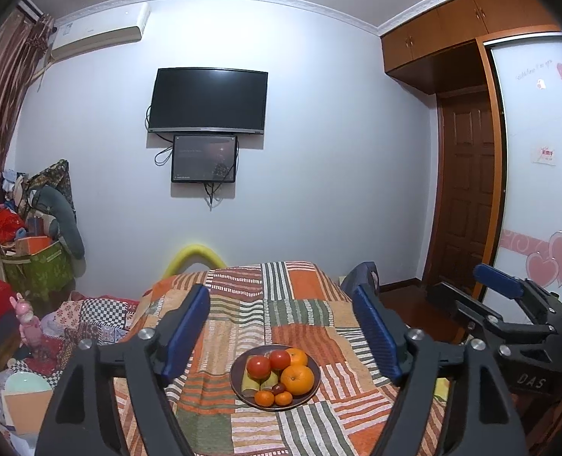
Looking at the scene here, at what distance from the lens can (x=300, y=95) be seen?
1.437 m

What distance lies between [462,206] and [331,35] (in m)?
1.847

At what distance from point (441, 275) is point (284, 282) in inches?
73.19

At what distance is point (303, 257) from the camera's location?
1.702m

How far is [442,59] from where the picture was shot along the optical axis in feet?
3.425

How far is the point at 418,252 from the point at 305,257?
1.294m

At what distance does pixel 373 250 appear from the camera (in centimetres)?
189.7

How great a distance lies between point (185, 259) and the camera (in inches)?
56.04

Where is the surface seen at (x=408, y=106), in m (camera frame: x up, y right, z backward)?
(1.129, 1.187, -1.714)

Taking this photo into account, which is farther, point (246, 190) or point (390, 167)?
point (390, 167)

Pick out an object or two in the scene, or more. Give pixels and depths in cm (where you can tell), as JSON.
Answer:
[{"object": "smaller screen", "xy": [204, 158], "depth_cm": 128.4}, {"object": "patchwork bedspread", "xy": [281, 307], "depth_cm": 70.7}, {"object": "dark grape", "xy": [278, 389], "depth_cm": 36.4}, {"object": "TV", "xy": [207, 99], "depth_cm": 121.5}, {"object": "green box", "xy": [35, 262]}, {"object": "wooden door", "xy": [467, 193], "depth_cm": 154.3}]

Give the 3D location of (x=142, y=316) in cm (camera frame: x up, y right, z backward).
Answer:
(-25.7, -40.1, -55.5)

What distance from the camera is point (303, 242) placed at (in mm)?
1677

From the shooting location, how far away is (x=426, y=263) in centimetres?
201.8

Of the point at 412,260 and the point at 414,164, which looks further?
the point at 412,260

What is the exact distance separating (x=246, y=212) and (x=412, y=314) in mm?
1606

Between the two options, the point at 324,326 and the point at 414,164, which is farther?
the point at 414,164

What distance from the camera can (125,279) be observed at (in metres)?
1.344
